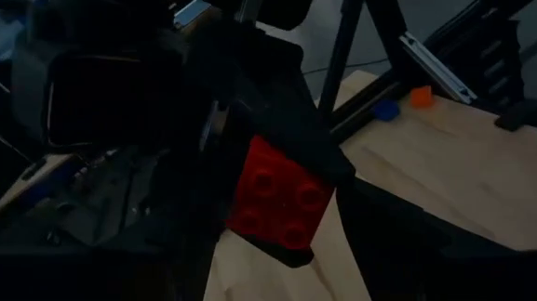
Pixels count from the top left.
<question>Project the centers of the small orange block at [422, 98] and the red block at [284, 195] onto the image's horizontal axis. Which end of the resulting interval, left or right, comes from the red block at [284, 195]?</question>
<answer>Left.</answer>
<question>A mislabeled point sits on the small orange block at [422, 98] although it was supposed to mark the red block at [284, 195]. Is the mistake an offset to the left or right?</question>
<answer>Right.</answer>
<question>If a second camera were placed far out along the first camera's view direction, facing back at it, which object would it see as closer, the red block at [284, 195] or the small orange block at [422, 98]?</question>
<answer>The small orange block.</answer>
